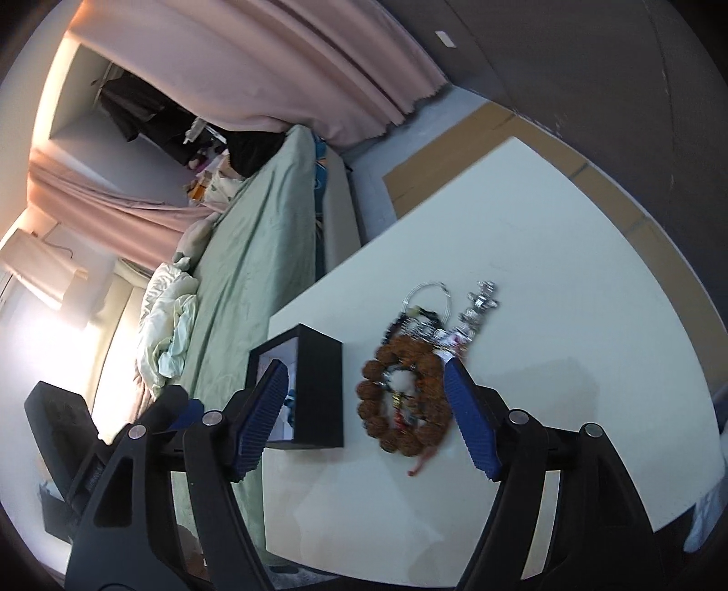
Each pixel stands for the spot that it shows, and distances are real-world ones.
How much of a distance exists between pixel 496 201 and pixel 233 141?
1655 millimetres

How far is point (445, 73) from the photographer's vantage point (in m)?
1.21

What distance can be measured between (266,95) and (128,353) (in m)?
2.09

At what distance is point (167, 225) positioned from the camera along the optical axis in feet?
5.58

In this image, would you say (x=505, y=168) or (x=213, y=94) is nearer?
(x=505, y=168)

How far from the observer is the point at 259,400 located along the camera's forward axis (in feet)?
0.28

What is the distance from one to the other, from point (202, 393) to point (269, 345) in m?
0.42

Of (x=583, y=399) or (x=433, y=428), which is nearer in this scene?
(x=583, y=399)

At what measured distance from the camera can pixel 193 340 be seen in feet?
2.88

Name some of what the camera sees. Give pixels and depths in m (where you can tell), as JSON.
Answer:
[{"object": "brown bead bracelet", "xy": [405, 405]}, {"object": "box", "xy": [319, 391], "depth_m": 0.249}]

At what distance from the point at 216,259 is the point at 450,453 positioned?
3.943ft

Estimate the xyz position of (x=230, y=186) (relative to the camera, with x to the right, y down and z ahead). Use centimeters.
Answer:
(-90.5, -71.1, 163.5)

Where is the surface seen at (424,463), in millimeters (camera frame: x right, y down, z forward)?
(45, 129, 179)

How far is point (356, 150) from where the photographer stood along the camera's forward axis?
5.306ft

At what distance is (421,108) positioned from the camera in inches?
55.59

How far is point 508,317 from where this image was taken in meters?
0.19

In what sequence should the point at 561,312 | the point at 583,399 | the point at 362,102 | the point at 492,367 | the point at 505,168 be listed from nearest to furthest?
the point at 583,399, the point at 561,312, the point at 492,367, the point at 505,168, the point at 362,102

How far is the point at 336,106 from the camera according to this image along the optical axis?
1307 mm
